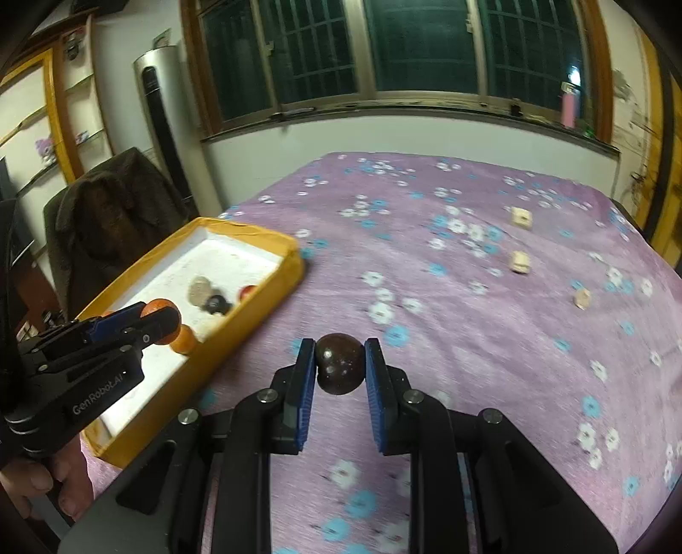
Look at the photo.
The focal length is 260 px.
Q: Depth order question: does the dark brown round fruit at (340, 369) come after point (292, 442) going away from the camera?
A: Yes
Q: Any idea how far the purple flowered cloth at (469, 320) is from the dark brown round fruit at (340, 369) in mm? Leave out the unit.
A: 160
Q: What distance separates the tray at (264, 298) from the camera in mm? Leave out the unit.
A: 242
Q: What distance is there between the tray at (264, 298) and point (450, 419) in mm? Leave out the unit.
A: 205
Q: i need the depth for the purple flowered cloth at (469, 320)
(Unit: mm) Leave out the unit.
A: 213
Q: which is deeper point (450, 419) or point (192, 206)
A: point (192, 206)
